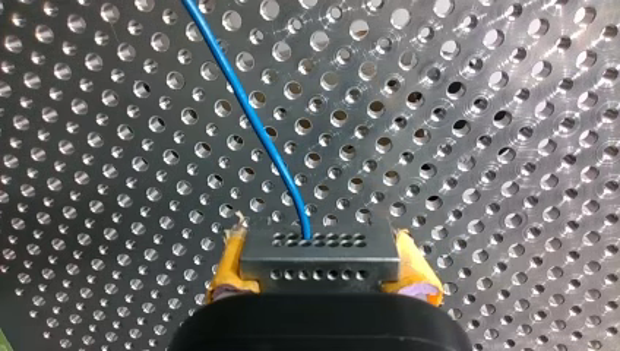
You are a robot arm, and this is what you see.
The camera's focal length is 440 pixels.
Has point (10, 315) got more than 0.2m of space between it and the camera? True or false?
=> true
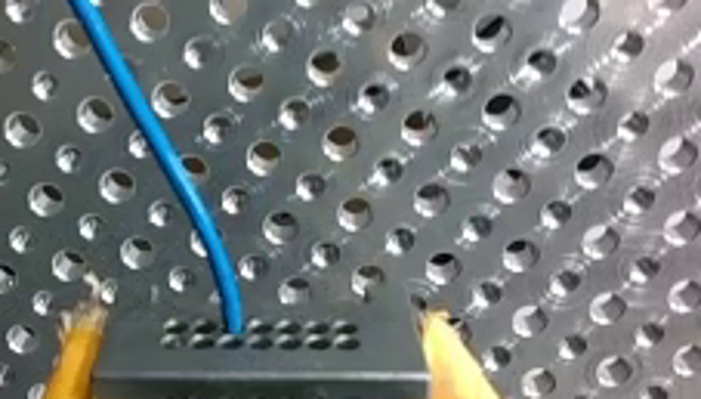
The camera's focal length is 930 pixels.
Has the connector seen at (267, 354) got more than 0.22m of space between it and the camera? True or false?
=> false
